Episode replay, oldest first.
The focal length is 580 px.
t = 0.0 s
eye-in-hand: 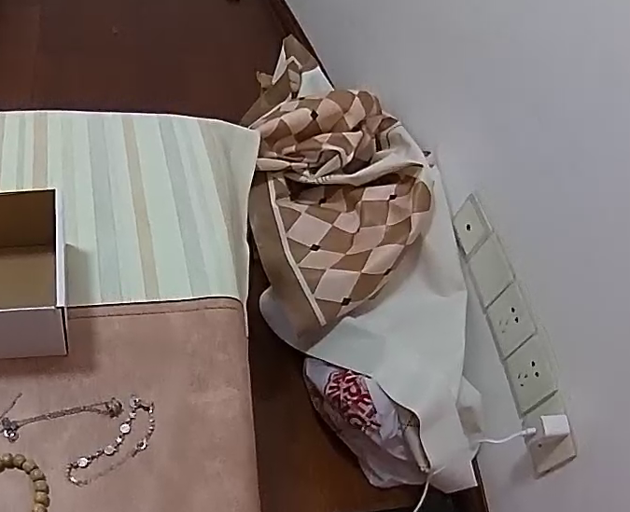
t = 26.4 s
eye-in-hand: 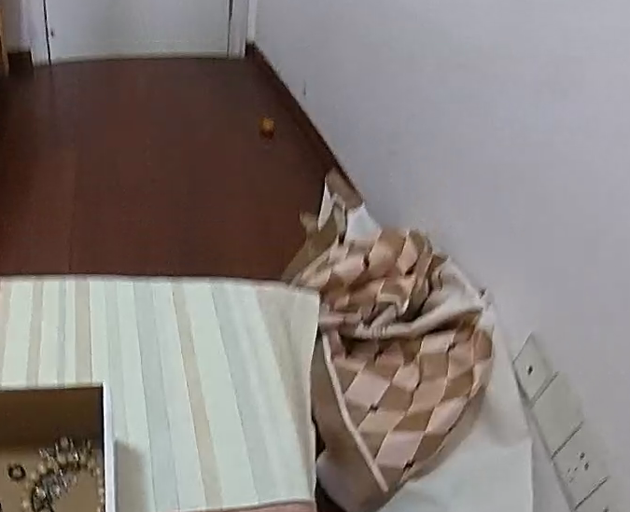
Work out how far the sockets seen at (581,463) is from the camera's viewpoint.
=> 28.5 in
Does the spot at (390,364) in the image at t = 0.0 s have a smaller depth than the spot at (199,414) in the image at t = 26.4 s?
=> No
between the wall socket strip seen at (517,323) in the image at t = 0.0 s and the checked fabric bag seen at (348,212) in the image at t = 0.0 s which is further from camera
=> The checked fabric bag
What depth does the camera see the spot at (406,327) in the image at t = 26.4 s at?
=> 35.3 in
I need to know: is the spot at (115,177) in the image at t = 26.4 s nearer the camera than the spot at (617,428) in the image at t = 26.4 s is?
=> No
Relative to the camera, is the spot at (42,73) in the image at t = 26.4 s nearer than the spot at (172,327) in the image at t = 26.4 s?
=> No
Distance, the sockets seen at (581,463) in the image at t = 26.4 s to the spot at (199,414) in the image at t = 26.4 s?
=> 22.6 in
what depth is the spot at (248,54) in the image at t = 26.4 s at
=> 98.9 in
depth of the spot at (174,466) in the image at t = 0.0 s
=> 15.4 in
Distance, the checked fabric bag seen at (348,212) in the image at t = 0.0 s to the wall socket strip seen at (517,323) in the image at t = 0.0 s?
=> 12.9 in
